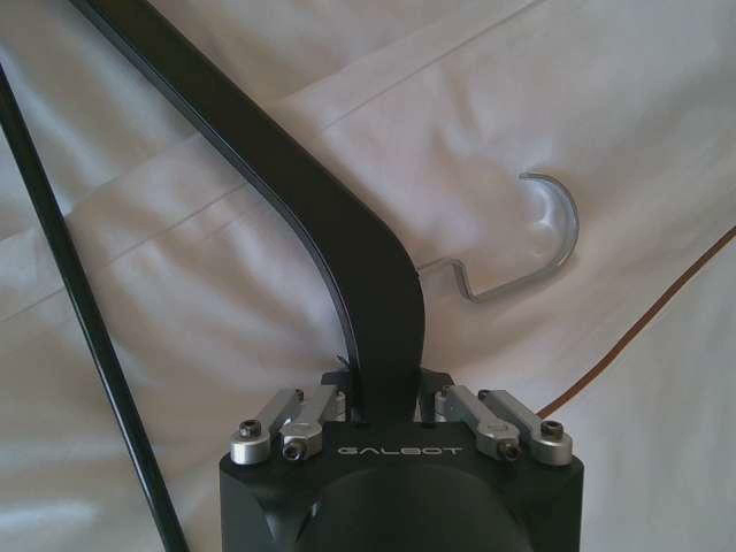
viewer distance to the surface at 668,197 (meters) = 0.259
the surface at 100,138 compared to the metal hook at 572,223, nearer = surface at 100,138
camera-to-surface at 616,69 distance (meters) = 0.249
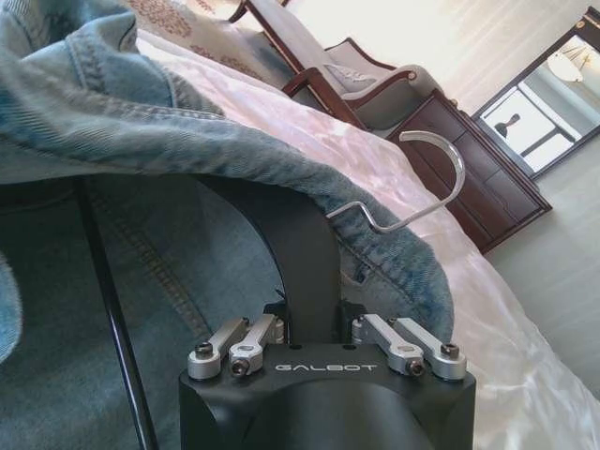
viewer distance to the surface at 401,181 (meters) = 1.121
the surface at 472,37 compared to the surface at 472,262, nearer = surface at 472,262
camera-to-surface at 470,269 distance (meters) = 1.014
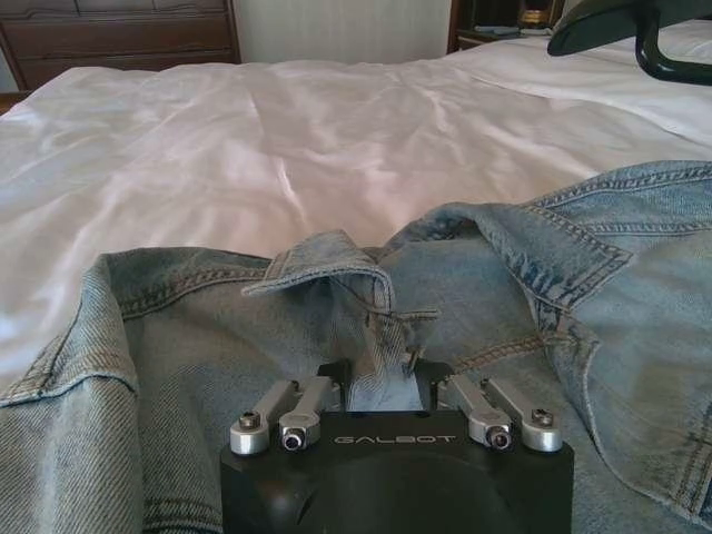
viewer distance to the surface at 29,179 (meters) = 0.537
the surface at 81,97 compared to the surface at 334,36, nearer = surface at 81,97
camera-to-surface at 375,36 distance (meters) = 3.160
